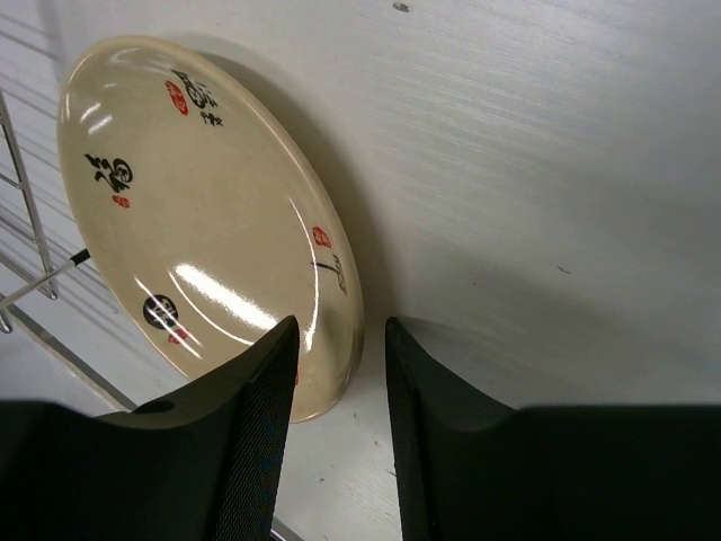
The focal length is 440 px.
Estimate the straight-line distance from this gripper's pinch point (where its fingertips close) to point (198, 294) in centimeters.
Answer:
8.5

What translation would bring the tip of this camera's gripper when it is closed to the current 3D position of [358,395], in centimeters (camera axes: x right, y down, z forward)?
(0.6, 3.1, 3.0)

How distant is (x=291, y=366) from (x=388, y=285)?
0.132 feet

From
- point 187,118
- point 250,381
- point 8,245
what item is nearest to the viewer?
point 250,381

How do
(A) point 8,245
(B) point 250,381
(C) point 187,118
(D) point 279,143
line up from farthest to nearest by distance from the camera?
(A) point 8,245 → (C) point 187,118 → (D) point 279,143 → (B) point 250,381

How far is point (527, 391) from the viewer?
5.27 inches

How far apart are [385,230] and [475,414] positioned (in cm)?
7.3

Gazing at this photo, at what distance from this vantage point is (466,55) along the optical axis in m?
0.099

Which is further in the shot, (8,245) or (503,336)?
(8,245)

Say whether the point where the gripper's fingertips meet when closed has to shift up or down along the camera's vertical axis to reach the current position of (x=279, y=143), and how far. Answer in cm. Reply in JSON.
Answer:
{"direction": "up", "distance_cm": 5.2}

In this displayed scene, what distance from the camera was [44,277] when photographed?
222 mm

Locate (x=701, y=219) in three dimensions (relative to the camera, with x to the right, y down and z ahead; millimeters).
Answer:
(70, -12, 90)

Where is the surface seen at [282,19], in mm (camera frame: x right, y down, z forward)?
(-21, -70, 119)

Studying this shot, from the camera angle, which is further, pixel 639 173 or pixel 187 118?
pixel 187 118

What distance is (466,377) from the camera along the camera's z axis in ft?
0.472

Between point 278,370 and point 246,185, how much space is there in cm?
7.0

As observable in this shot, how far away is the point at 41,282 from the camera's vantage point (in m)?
0.221

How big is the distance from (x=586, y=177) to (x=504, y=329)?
0.160 feet

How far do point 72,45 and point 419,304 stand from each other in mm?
170

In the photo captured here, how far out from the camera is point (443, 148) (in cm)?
11.2

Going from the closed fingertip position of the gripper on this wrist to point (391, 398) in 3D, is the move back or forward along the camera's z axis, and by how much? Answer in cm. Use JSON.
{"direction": "back", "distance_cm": 2.9}

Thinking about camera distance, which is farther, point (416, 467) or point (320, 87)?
point (320, 87)

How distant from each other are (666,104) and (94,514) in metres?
0.109

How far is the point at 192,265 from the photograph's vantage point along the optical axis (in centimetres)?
19.2

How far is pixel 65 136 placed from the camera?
0.172 m

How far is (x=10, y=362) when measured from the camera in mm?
497

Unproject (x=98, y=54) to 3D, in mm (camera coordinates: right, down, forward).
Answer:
(-83, -71, 138)
